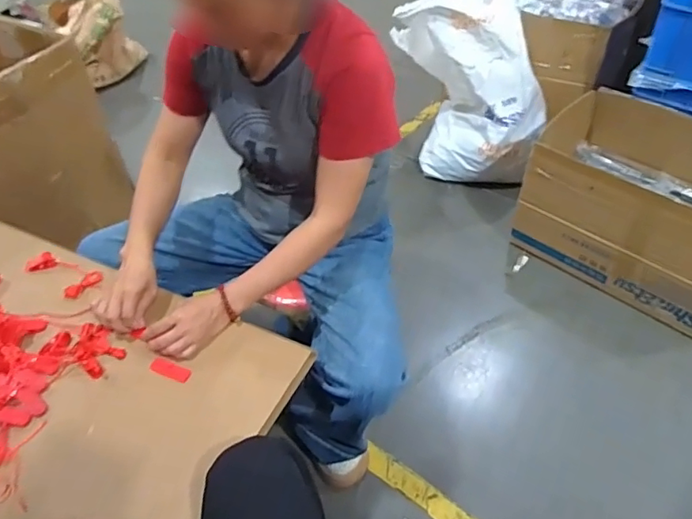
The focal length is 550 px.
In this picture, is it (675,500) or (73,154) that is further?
(73,154)

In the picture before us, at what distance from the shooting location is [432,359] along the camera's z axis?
1.32 meters

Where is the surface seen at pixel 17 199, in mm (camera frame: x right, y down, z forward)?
(-698, -127, 1191)

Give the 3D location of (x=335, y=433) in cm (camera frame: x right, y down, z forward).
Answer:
(-1.8, 31.0, 97.5)

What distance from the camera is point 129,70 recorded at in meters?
2.36

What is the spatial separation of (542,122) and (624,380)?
2.592 feet

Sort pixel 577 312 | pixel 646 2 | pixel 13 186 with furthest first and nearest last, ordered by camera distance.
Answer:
pixel 646 2, pixel 577 312, pixel 13 186

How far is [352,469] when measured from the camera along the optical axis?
1.07 meters

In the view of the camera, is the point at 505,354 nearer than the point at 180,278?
No

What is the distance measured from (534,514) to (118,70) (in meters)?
2.27

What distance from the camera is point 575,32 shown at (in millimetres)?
1562

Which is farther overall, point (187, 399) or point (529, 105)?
point (529, 105)

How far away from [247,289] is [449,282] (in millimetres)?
811

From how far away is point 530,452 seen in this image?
1.16 metres

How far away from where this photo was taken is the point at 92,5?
207.0cm

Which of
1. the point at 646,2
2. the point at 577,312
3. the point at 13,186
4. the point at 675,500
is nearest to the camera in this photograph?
the point at 675,500

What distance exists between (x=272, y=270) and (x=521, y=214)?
2.777 ft

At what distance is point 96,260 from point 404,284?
797mm

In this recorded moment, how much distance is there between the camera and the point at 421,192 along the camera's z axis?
1669 mm

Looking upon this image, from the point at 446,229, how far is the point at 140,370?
101.1 cm

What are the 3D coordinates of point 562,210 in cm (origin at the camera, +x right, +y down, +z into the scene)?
(53.6, -12.0, 132.8)

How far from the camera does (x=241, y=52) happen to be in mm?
792

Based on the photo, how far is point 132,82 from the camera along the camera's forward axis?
240.3 centimetres
